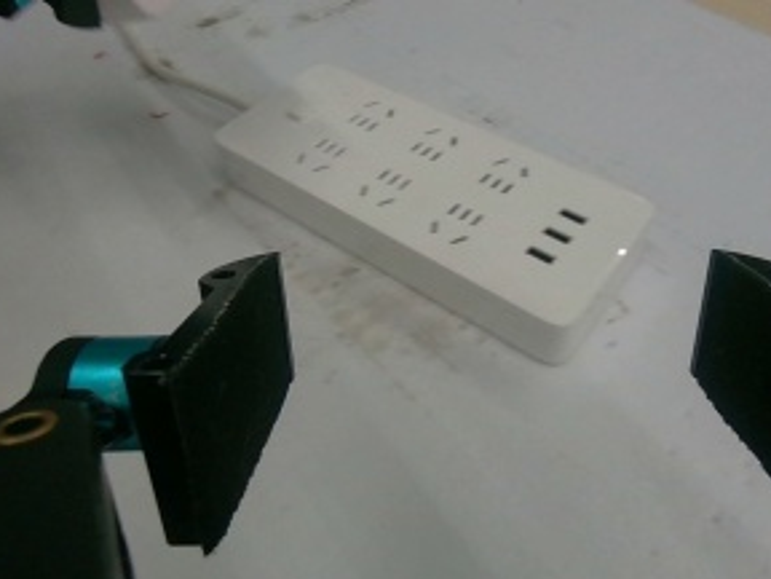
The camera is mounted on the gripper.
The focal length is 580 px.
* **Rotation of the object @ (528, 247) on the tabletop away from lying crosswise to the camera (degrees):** 40
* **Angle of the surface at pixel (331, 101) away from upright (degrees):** 90
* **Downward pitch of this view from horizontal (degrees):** 51
